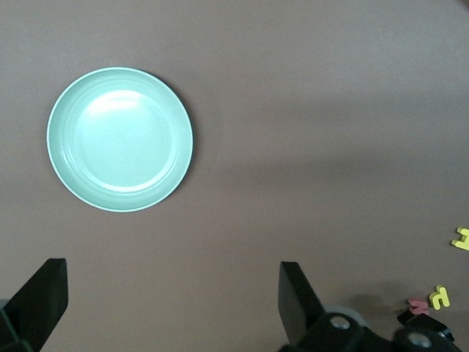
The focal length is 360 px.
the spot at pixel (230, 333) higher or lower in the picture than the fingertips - lower
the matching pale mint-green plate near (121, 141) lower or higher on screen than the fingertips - higher
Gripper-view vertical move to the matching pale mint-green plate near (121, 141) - up
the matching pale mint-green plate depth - 51 centimeters
